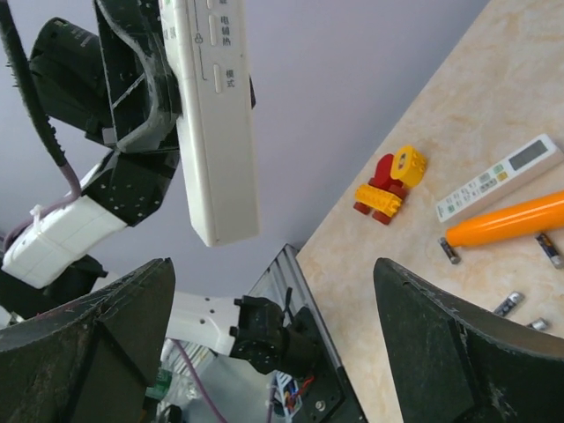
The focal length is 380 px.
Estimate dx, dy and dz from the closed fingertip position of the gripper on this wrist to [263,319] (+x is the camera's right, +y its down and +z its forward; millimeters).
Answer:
(-22, 127, 374)

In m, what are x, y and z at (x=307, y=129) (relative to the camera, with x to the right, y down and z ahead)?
(0.049, -0.162, 0.762)

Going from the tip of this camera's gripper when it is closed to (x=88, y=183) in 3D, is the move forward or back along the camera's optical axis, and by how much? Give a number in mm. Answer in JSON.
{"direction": "forward", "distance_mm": 193}

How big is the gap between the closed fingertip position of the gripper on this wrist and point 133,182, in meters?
0.22

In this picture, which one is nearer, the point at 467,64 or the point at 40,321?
the point at 40,321

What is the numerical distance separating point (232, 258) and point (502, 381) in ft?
2.63

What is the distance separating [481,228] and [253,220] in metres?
0.35

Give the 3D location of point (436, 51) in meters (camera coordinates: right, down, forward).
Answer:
(0.303, -0.314, 0.745)

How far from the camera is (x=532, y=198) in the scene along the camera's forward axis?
0.42 metres

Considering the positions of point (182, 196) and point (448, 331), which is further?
point (182, 196)

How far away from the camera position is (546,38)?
0.51 metres

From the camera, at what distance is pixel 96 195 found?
343mm

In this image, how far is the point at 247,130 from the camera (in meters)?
0.14

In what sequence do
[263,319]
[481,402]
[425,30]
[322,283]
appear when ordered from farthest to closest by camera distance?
1. [425,30]
2. [322,283]
3. [263,319]
4. [481,402]

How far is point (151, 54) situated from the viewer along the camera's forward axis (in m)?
0.16

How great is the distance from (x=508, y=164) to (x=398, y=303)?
0.40 metres

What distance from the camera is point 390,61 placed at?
738 mm

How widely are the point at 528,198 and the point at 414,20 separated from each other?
45.4cm

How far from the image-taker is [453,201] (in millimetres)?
485

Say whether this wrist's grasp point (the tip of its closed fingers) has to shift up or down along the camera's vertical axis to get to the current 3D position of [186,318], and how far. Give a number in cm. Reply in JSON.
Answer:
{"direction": "down", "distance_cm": 11.9}

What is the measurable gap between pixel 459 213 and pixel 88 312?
465 millimetres

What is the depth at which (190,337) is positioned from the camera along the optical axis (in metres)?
0.51

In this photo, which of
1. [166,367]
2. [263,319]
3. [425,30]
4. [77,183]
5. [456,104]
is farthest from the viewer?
[166,367]

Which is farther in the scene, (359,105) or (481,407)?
(359,105)

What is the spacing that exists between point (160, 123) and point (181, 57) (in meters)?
0.04

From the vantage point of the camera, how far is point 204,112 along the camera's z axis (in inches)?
5.44

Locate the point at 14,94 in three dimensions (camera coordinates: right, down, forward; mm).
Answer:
(-451, -197, 635)
